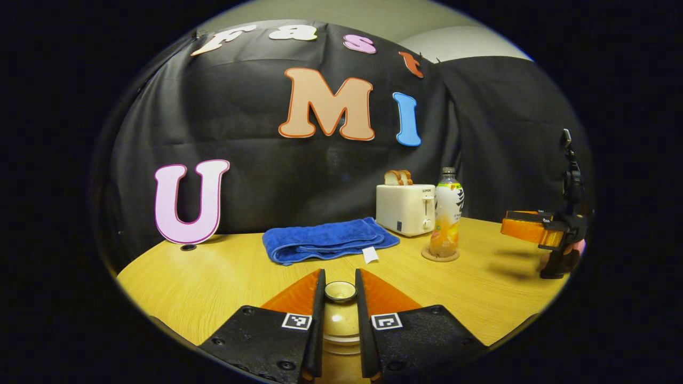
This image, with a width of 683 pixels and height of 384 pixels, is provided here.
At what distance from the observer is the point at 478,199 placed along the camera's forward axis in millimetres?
797

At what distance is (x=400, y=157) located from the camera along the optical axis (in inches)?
28.36

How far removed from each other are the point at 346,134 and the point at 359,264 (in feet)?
1.60

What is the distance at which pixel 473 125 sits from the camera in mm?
746

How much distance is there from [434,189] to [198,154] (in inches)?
30.95

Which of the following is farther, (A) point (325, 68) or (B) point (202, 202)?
(A) point (325, 68)

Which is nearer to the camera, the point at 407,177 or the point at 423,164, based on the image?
the point at 407,177

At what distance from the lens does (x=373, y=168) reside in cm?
67.6

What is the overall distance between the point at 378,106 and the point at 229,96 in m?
0.59

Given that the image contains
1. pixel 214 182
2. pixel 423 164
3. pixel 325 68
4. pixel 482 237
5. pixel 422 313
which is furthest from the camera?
pixel 423 164

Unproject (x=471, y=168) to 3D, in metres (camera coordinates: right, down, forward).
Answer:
(0.794, -0.188, 0.822)

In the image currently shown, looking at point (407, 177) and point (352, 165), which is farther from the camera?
point (352, 165)

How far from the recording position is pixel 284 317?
63mm

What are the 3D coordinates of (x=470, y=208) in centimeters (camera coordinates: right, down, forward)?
(80.1, 9.2, 85.0)

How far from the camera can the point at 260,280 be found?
0.25m

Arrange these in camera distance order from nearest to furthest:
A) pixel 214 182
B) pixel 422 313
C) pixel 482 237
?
1. pixel 422 313
2. pixel 482 237
3. pixel 214 182

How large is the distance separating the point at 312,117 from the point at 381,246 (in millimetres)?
499

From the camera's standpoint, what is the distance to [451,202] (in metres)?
0.30

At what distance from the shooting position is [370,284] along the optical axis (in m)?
0.12

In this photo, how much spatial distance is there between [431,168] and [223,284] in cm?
93.5

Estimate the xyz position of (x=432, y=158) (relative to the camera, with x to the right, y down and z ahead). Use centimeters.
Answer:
(46.4, -21.9, 77.2)

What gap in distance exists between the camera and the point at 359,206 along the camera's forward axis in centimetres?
67.9

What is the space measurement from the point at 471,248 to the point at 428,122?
2.457 feet
